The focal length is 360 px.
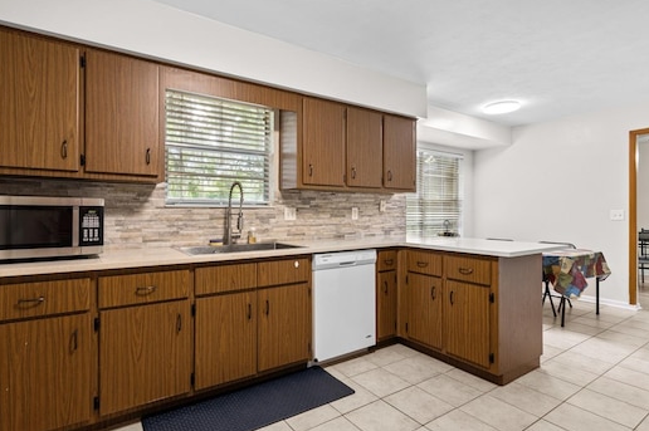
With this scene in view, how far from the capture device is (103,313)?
1.81 meters

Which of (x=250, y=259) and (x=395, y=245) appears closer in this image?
(x=250, y=259)

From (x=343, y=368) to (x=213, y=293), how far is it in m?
1.24

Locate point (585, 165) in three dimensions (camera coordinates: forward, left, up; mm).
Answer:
(5069, -3478, 670)

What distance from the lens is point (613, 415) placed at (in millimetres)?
2235

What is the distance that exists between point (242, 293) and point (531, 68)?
333 centimetres

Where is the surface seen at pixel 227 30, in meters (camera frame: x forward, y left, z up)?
(2.57, 0.72, 1.35)

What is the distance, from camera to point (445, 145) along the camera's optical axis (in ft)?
18.8

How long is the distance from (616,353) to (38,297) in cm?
424

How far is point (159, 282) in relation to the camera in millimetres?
1971

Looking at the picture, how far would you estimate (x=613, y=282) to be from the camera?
190 inches

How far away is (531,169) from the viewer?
5.60m

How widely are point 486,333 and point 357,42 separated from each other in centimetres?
240

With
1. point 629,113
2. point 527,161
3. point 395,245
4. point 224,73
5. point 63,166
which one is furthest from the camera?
point 527,161

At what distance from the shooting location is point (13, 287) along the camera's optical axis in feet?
5.14

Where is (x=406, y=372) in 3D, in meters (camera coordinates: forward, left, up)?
(2.73, -0.61, -1.18)

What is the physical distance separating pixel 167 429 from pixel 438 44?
3.30m

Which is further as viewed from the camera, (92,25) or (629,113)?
(629,113)

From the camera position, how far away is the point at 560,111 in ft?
16.3

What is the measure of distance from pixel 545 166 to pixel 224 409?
5400mm

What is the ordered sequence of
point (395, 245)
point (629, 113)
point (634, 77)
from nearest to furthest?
point (395, 245), point (634, 77), point (629, 113)

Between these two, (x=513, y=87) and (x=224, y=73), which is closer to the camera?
(x=224, y=73)

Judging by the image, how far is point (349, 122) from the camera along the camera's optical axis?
3.31 m
